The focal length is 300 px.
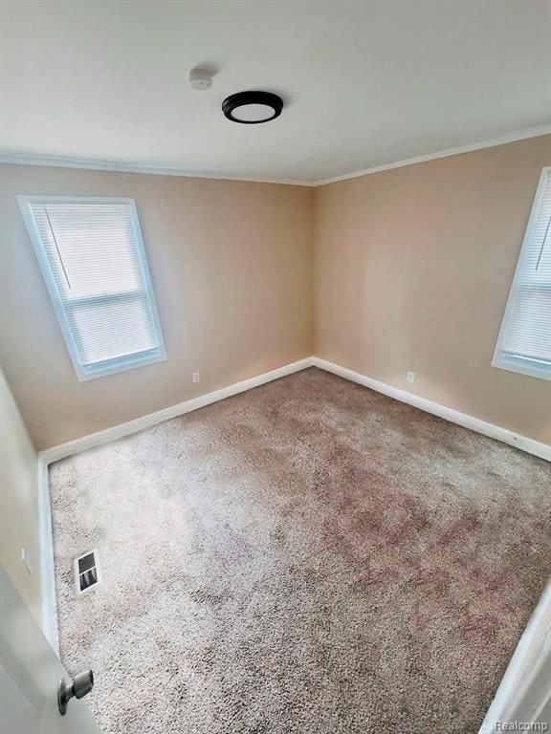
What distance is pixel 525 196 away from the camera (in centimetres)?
205

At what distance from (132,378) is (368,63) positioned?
2.69 m

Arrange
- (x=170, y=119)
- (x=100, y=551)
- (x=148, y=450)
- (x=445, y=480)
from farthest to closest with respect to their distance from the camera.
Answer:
(x=148, y=450), (x=445, y=480), (x=100, y=551), (x=170, y=119)

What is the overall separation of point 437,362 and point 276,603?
7.73 ft

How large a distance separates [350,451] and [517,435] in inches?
52.8

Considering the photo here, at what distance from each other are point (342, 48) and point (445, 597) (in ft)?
7.58

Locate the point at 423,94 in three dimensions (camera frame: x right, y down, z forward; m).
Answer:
(0.64, -1.19, 1.33)

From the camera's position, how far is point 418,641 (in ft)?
4.38

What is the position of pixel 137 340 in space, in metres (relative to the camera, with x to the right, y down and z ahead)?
(-1.27, -0.24, 2.79)

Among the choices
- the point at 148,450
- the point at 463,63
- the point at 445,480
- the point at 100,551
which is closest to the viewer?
the point at 463,63

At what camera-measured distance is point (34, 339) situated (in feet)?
7.48

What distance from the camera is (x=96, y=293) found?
248 cm

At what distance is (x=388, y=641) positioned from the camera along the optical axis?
1.34 meters

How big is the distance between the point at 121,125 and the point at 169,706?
2.60 meters

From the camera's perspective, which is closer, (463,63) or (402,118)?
(463,63)

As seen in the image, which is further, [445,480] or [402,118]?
[445,480]

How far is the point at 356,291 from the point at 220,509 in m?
2.57

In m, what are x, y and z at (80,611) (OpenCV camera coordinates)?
(-0.97, 1.21, 1.51)

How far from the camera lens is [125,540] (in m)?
1.85

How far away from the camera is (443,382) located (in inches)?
112

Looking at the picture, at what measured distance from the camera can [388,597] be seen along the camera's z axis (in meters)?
1.50

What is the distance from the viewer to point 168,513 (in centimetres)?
202

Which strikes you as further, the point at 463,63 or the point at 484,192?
the point at 484,192
